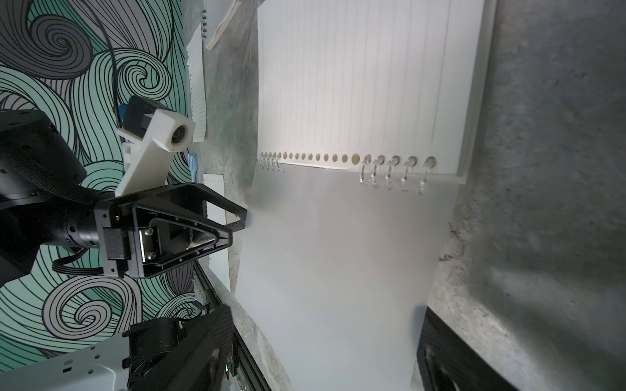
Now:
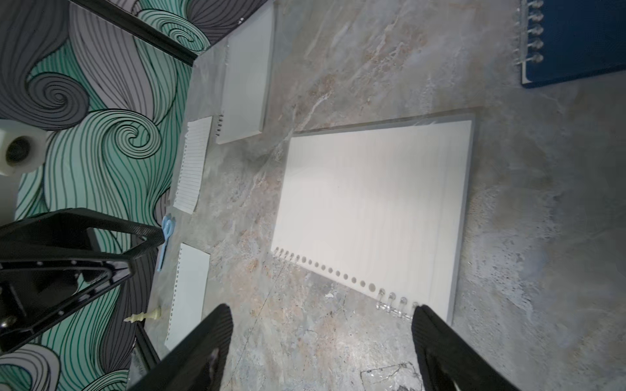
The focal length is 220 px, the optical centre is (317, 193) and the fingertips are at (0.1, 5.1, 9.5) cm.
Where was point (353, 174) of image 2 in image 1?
out of view
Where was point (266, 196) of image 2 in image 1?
[255, 80]
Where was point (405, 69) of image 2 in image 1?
out of view
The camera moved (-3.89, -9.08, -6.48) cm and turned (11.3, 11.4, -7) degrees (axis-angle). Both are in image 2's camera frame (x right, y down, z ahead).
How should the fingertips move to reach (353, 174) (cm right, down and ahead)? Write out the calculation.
In image 1: out of view, so can't triangulate
Estimated depth ≈ 24.3 cm
Right of the camera ≈ 4.0 cm
Down from the camera ≈ -1.9 cm
From the fingertips = (right, down, depth) - fingertips = (4.0, -1.9, 24.3) - (0.1, 5.1, 9.5) = (3.9, -7.0, 14.8) cm
Would the fingertips close on that exact spot? no
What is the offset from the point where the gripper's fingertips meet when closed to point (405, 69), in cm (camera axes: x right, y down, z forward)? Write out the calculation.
In image 1: out of view, so can't triangulate
Estimated depth ≈ 22.2 cm
Right of the camera ≈ 8.9 cm
Down from the camera ≈ -11.6 cm
From the fingertips = (right, down, depth) - fingertips = (8.9, -11.6, 22.2) - (0.1, 5.1, 9.5) = (8.8, -16.7, 12.7) cm
Would the fingertips close on that exact spot? no
